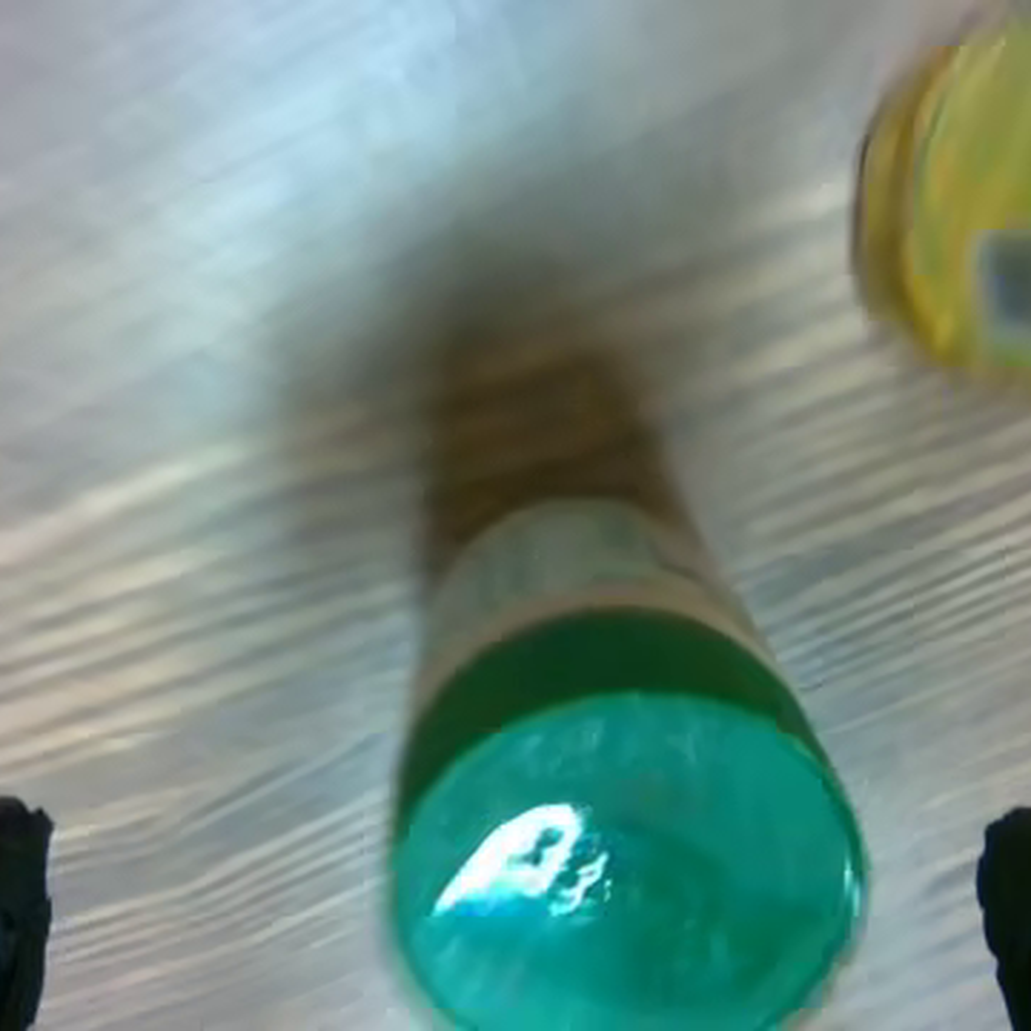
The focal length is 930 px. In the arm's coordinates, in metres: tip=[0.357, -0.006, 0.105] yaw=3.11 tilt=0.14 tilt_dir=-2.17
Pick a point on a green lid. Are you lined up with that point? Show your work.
Green lid: pixel (620, 834)
Going straight down, the gripper lands at: (525, 737)
Gap right in the image ≈ 0.011 m
Gap up in the image ≈ -0.014 m
Image right, in the arm's axes = (cos(yaw), sin(yaw)) = (cos(3.11), sin(3.11)) = (-1.000, 0.032)
Image up, in the arm's axes = (-sin(yaw), cos(yaw)) = (-0.032, -1.000)
Move = gap right * image right + gap up * image up = 0.011 * (-1.000, 0.032) + (-0.014) * (-0.032, -1.000) = (-0.011, 0.014) m
Target = tip + move = (0.357, -0.006) + (-0.011, 0.014) = (0.346, 0.008) m
Length of the move = sqrt((-0.011)^2 + 0.014^2) = 0.018 m
Lined up (within 0.02 m)? 0.018 < 0.02, so yes
